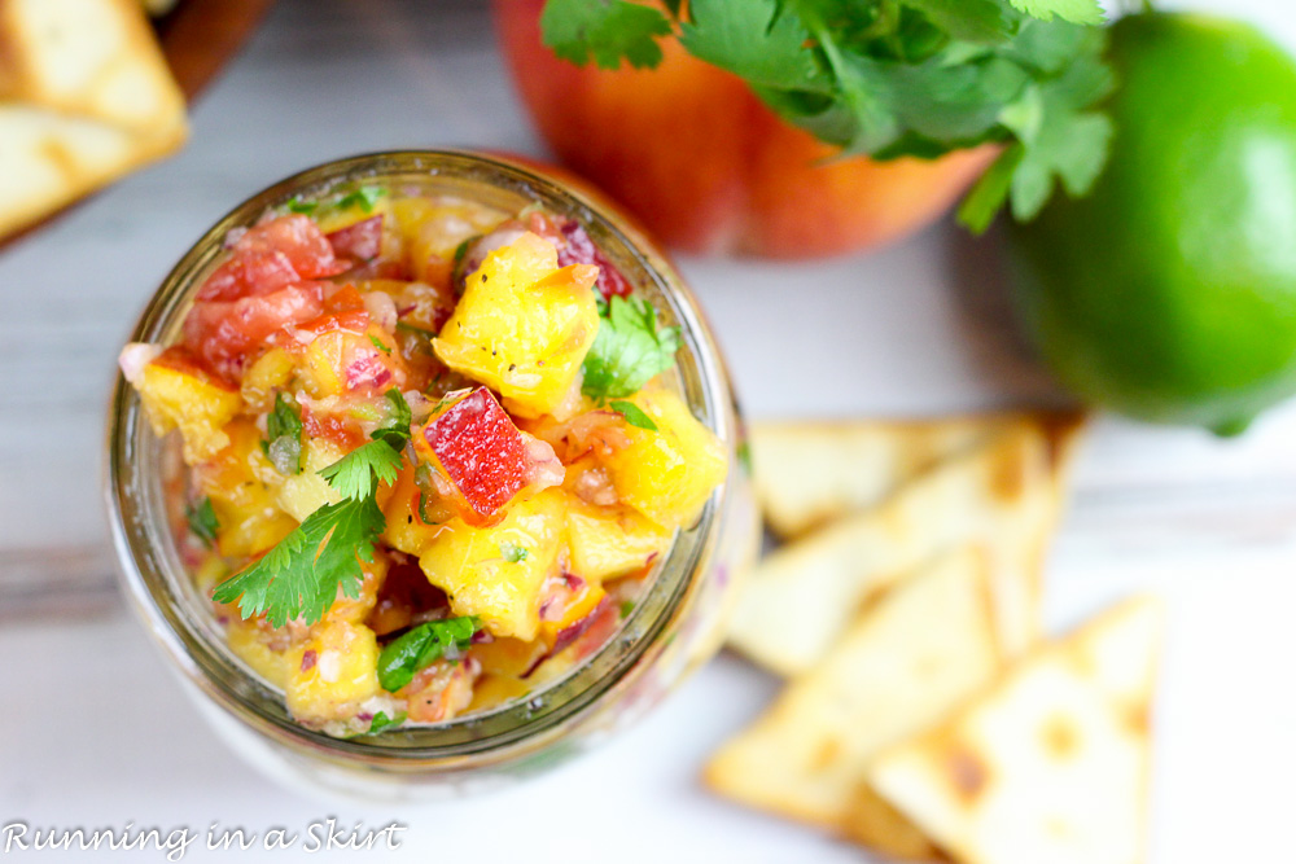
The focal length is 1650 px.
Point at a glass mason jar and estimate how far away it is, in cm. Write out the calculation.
Location: (506, 727)
Edges: (179, 670), (723, 380)
Apparent size = √((723 - 179)² + (670 - 380)²) = 616 px
Physical size ≈ 7.9 cm
Depth = focal length × physical size / apparent size = 1650 × 7.9 / 616 = 21.2 cm
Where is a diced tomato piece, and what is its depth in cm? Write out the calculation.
Location: (272, 259)
Edges: (198, 290), (327, 240)
Apparent size = √((327 - 198)² + (290 - 240)²) = 138 px
Physical size ≈ 1.7 cm
Depth = focal length × physical size / apparent size = 1650 × 1.7 / 138 = 20.3 cm
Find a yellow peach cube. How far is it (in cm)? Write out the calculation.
Location: (524, 327)
Edges: (515, 412), (534, 235)
Apparent size = √((534 - 515)² + (412 - 235)²) = 178 px
Physical size ≈ 2.0 cm
Depth = focal length × physical size / apparent size = 1650 × 2.0 / 178 = 18.5 cm
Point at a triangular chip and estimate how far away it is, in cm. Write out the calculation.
Location: (903, 543)
Edges: (730, 636), (1056, 483)
Apparent size = √((1056 - 730)² + (636 - 483)²) = 360 px
Physical size ≈ 6.3 cm
Depth = focal length × physical size / apparent size = 1650 × 6.3 / 360 = 28.9 cm
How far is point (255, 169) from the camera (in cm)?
29.1
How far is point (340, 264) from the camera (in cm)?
20.4
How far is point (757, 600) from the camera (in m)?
0.28
